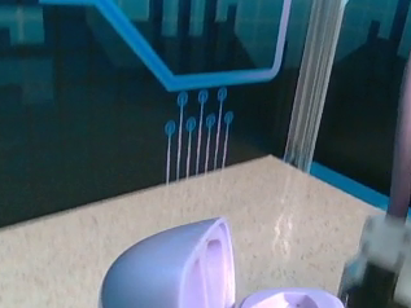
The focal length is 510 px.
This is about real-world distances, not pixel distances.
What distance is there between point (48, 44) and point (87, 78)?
59 mm

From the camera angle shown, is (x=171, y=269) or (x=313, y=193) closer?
(x=171, y=269)

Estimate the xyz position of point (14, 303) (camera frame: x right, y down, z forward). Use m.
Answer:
(-0.178, 0.141, 0.491)

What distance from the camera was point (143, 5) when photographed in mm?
633

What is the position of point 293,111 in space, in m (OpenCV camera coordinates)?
(0.156, -0.074, 0.890)

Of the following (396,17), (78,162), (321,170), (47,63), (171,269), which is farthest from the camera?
(321,170)

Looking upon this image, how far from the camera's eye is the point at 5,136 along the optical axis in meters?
0.578

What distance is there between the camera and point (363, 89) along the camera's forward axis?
0.814 meters

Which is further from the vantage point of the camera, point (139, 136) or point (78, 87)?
point (139, 136)

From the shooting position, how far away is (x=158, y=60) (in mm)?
674

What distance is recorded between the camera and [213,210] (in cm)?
69.3

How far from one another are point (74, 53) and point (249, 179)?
1.074ft

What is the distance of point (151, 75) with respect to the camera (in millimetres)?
675

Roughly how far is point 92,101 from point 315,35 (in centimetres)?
39.2

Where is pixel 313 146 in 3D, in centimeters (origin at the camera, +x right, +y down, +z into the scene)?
(19.5, -1.3, 90.5)

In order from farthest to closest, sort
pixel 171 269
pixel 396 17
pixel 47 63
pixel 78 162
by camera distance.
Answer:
pixel 396 17 > pixel 78 162 > pixel 47 63 > pixel 171 269

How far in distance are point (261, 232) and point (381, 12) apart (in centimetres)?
39.3

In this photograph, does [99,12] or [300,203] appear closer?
[99,12]

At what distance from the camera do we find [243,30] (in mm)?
748

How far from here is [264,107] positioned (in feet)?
2.758

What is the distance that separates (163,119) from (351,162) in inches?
13.60

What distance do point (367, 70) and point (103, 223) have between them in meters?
0.473

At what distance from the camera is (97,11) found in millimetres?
599
